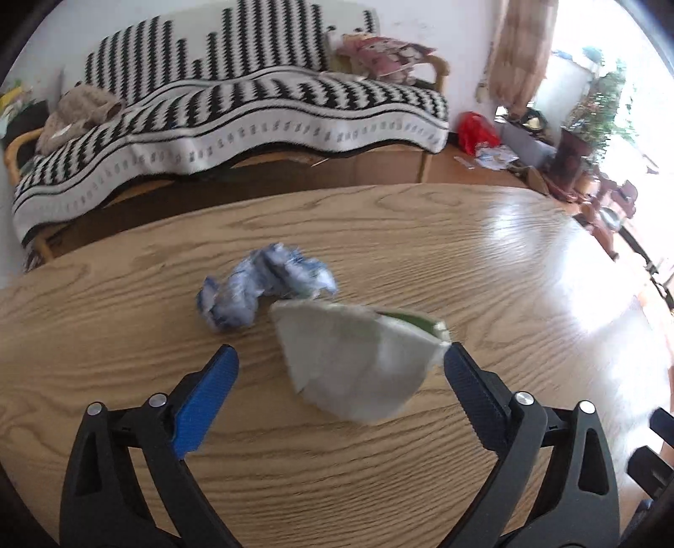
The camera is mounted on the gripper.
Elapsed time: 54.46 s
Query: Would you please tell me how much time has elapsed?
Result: 54.46 s
Query: From this vantage point, how far off is the white wrapper seen at (358, 363)?
Result: 9.9 centimeters
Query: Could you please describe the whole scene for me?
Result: A gripper with two black jaws and blue inner pads is held over a wooden surface with a crumpled bluish piece and a pale, folded-looking object on it. Behind it is a seat draped in a black-and-white patterned cover, and a bright area with a potted plant is on the right.
Query: How far does the spot at (268, 177) lie from the point of view of this shot?
Result: 115.6 centimeters
Query: What is the depth separation between the spot at (455, 261) and the spot at (290, 156), the farther of the two?
Result: 47.2 centimeters
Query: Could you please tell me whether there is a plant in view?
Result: Yes, there is.
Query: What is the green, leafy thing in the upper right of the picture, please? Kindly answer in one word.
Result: Plant
Query: The spot at (227, 360) or the worktop seen at (421, 236): which one is nearer the camera?
Result: the spot at (227, 360)
